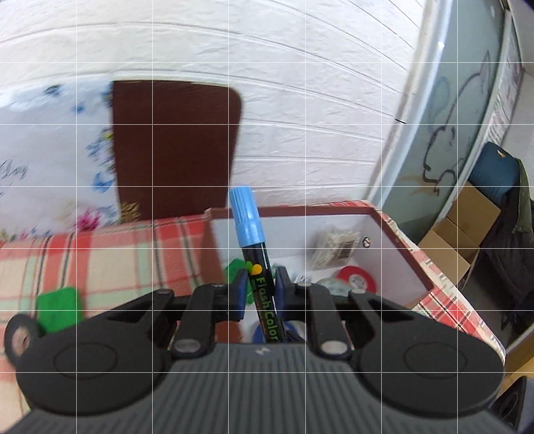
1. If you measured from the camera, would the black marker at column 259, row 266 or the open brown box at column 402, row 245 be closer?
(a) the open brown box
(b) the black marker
b
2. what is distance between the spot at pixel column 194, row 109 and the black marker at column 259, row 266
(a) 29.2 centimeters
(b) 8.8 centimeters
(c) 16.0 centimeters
a
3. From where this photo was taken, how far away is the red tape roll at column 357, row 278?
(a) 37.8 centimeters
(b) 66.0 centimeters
a
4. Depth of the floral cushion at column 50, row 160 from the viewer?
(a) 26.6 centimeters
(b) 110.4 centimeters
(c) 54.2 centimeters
a
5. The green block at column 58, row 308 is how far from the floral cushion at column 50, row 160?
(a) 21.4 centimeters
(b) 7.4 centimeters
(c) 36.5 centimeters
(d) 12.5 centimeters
a
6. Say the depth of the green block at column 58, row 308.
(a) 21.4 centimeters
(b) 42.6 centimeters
a
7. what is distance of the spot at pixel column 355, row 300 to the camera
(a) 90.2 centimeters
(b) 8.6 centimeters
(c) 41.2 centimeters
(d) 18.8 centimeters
b
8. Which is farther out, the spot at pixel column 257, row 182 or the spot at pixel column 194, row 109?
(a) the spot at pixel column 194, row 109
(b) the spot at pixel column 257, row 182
b
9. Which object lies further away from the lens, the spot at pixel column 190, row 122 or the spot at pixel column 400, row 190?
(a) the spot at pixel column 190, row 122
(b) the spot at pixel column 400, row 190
b
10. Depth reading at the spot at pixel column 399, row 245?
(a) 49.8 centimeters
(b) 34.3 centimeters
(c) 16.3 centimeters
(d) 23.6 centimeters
b
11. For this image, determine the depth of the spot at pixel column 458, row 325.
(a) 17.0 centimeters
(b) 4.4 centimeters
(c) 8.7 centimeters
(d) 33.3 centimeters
d
